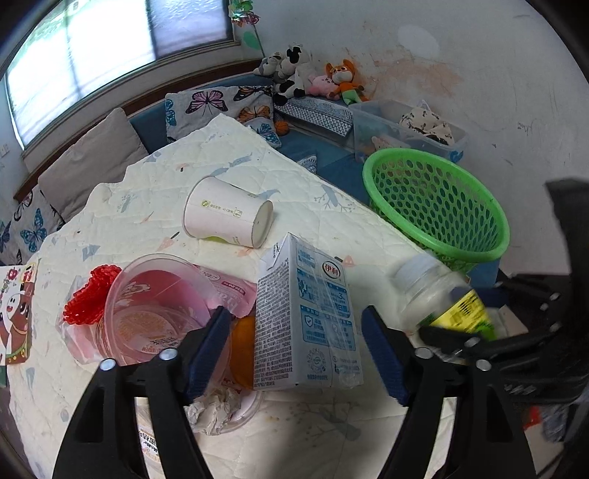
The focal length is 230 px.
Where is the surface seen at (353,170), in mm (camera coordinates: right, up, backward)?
(250, 334, -875)

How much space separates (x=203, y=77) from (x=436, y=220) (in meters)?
1.555

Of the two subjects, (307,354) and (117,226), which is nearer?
(307,354)

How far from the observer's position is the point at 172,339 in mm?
126

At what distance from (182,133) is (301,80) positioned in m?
0.696

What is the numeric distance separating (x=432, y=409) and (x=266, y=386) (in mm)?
96

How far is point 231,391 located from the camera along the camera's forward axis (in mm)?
129

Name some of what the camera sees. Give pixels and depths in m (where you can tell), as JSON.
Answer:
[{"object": "crumpled tissue", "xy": [213, 409], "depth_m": 0.112}, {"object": "pink plastic tub", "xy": [154, 309]}, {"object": "white-and-blue milk carton", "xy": [307, 320], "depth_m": 0.132}, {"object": "white paper cup", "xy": [228, 217], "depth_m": 0.217}, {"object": "red mesh wrapper", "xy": [90, 294]}]

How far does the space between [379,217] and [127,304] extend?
10.95 inches

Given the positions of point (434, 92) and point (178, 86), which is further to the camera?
point (178, 86)

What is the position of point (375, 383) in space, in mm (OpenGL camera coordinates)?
(68, -111, -157)

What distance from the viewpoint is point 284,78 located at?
1054 millimetres

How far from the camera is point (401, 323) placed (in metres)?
0.188

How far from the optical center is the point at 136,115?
80.2 centimetres

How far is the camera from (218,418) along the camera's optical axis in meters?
0.112

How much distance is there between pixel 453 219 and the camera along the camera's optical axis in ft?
1.313

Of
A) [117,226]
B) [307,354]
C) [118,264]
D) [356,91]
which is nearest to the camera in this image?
[307,354]

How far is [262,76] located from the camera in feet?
3.509
